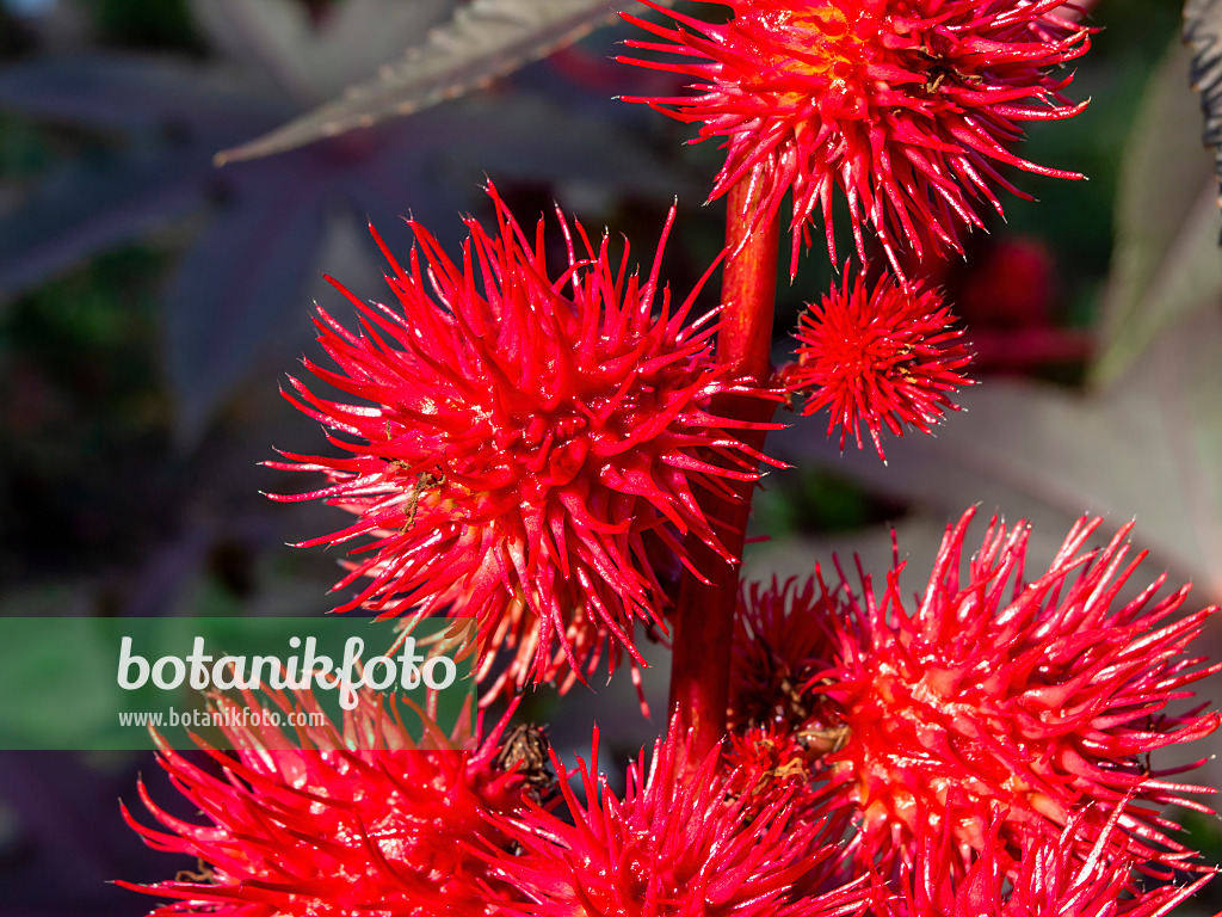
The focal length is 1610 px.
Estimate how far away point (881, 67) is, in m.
0.109
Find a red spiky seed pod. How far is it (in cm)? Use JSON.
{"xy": [523, 445], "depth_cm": 11.5}
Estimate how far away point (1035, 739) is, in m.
0.123
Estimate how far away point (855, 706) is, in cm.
12.8
